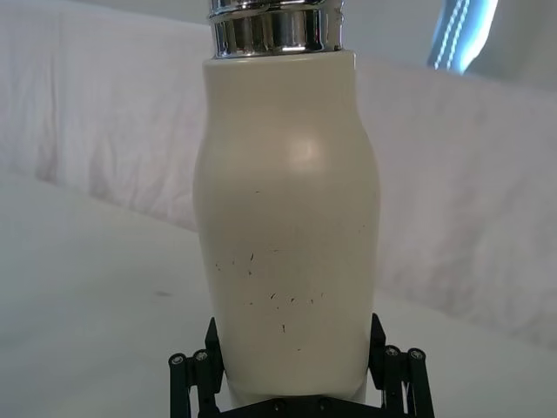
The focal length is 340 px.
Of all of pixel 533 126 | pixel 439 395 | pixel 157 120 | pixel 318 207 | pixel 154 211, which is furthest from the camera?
pixel 154 211

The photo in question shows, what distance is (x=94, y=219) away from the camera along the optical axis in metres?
0.529

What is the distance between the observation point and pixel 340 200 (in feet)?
0.342

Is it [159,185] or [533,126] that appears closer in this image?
[533,126]

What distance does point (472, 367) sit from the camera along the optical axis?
37.8 cm

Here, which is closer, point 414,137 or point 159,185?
point 414,137

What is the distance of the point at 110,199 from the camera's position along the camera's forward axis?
25.36 inches

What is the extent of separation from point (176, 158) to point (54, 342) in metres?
0.349

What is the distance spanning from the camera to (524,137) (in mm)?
425

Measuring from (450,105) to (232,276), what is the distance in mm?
431

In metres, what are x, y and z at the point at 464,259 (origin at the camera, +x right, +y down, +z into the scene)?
(0.261, 0.063, 0.485)

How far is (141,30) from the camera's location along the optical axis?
53.6 centimetres

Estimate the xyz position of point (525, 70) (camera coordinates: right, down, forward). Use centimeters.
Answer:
(42.8, -25.3, 59.5)

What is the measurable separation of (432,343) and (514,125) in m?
0.289

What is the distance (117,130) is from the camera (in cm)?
59.6

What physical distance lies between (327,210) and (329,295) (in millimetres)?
32

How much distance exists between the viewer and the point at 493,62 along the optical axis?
1.980 feet

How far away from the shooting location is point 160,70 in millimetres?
543

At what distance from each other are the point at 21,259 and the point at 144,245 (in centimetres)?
14.1

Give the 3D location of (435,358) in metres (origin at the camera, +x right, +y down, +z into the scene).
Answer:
(0.172, 0.161, 0.379)

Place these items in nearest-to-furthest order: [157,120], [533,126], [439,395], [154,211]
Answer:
1. [439,395]
2. [533,126]
3. [157,120]
4. [154,211]

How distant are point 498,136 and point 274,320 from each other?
1.450 ft

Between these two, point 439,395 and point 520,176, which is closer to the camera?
point 439,395
